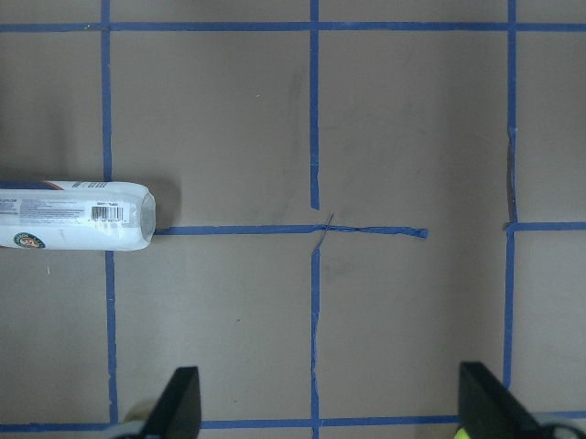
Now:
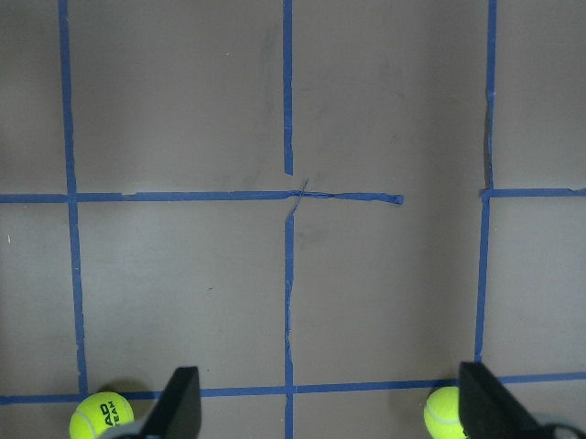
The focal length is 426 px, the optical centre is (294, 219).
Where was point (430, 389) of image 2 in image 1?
[458, 424]
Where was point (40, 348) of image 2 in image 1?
[74, 377]
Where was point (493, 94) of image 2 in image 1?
[514, 130]
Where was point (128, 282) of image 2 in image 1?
[159, 313]
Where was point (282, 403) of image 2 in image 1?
[308, 436]
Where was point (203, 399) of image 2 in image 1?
[231, 429]
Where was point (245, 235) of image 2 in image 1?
[273, 268]
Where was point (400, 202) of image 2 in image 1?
[424, 236]
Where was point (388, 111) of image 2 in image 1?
[412, 147]
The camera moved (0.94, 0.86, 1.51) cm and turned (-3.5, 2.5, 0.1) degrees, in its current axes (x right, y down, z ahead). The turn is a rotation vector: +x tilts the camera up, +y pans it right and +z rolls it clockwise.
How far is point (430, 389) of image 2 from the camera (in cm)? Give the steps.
In image 1: (458, 424)
Lens distortion: small
With the camera's turn undone = (458, 424) rotated by (3.5, -2.5, -0.1) degrees = (433, 390)
Disparity in x = 433 - 430 = 3 px, too small to triangulate
Estimated depth: about 54.9 cm
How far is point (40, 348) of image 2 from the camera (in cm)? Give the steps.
In image 1: (74, 377)
Lens distortion: small
With the camera's turn undone = (74, 377) rotated by (3.5, -2.5, -0.1) degrees = (55, 352)
Disparity in x = 55 - 40 = 15 px
Pixels from centre = 55 - 294 = -239 px
Depth = (focal length * move right - pixels from centre * move ahead) / disparity = (426 * 0.94 - (-239) * 1.51) / 15 = (400.44 - (-360.89)) / 15 = 761.33 / 15 = 50.8 cm
